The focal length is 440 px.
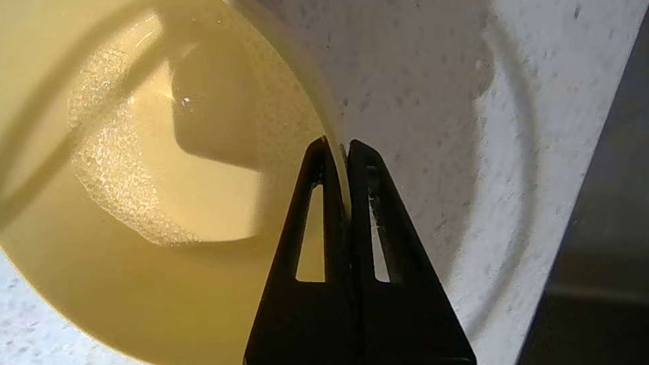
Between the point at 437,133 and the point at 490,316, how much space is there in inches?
4.42

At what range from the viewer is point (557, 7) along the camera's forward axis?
19.5 cm

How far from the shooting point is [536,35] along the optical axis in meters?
0.198

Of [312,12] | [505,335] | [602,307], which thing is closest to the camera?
[312,12]

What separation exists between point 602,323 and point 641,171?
172 millimetres

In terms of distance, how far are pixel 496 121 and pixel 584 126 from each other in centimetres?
4.4

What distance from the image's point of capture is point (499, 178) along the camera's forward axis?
0.725ft

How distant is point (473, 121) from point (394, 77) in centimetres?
4.4

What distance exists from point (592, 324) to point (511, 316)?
324 mm

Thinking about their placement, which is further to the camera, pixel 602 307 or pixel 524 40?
pixel 602 307

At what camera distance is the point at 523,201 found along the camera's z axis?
22.7 cm

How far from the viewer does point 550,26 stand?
0.197m

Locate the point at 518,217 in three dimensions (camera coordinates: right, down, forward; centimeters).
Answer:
(9.9, 1.7, 23.0)

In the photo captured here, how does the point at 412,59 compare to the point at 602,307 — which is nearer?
the point at 412,59

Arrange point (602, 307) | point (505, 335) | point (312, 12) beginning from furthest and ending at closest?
point (602, 307), point (505, 335), point (312, 12)

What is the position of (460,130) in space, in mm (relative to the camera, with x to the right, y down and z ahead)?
(64, -25, 210)

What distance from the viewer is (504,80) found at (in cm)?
20.4

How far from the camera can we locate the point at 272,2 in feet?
0.599

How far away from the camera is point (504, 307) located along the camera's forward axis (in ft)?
0.816

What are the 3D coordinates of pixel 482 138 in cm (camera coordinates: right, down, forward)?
(7.5, -2.1, 21.3)

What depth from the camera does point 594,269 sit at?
1.701 ft

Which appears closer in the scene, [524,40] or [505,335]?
[524,40]

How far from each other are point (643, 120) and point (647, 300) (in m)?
0.207
